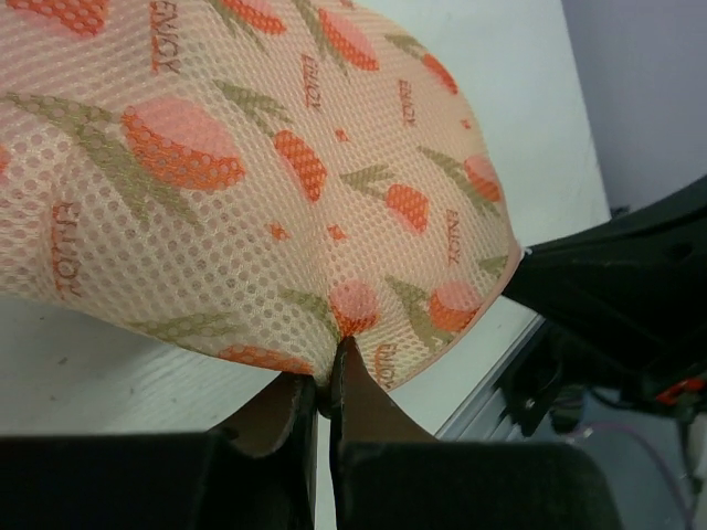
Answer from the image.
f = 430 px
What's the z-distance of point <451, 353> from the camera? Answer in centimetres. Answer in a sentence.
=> From where the picture was taken, point <451, 353> is about 34.0 centimetres away.
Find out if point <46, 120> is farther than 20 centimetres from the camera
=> no
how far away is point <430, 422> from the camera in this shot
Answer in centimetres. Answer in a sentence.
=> Along the camera's viewing axis, point <430, 422> is 32.2 centimetres out.
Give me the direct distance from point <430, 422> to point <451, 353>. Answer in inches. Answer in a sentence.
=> The Euclidean distance from point <430, 422> to point <451, 353> measures 2.2 inches.
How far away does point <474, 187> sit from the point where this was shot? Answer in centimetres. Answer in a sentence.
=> The z-distance from the camera to point <474, 187> is 18.5 centimetres.
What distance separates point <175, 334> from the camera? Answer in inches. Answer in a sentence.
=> Measured from the camera, point <175, 334> is 3.8 inches away.
